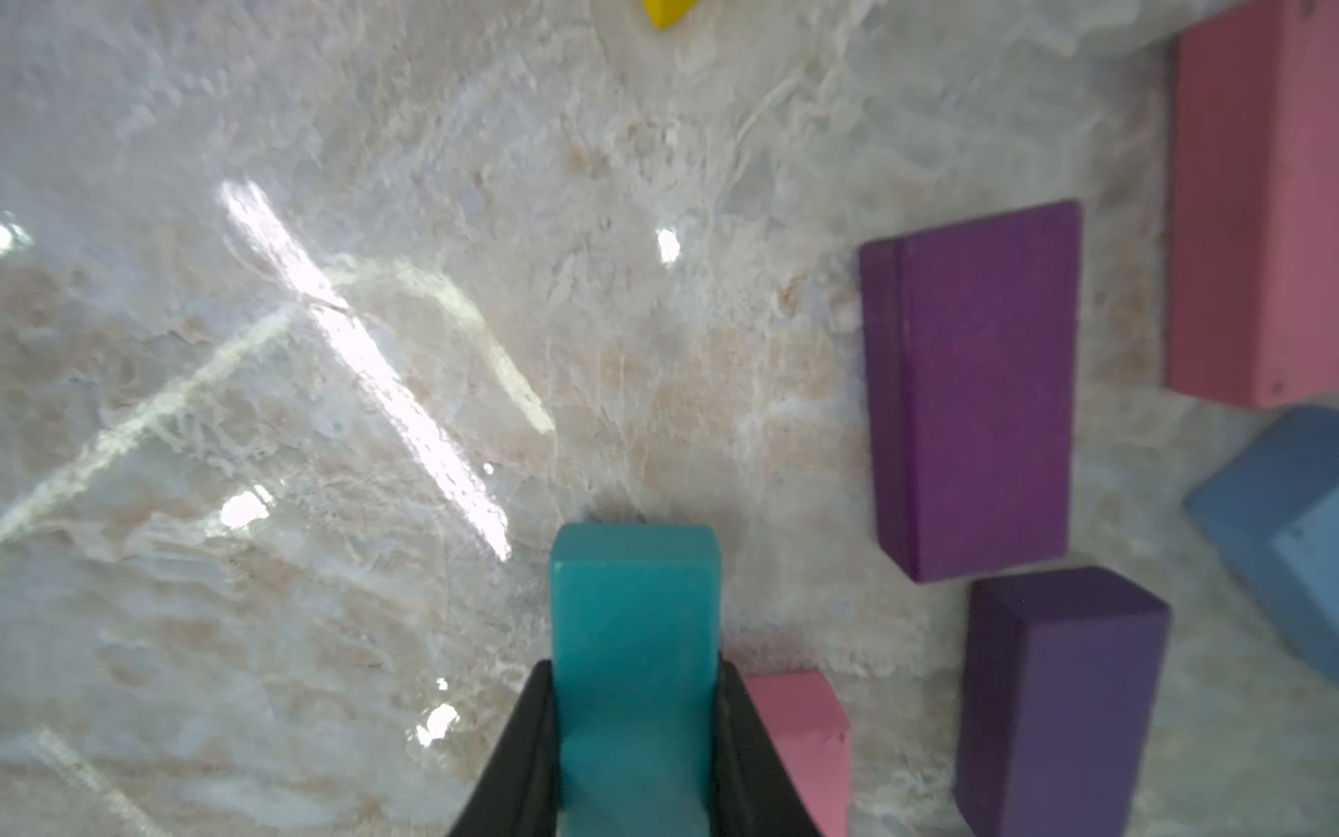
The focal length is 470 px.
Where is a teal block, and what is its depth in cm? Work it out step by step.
Position in the image: (634, 579)
Edge pixels: (554, 680), (715, 680)
Apparent size = 715 − 554 = 161 px
Physical size ≈ 2.8 cm
Depth = focal length × physical size ÷ apparent size = 470 × 2.8 ÷ 161 = 8.2 cm
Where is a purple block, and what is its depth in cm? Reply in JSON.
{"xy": [969, 291], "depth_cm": 7.6}
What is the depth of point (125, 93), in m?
0.078
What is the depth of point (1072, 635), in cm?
9.3
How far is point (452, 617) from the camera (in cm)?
10.5
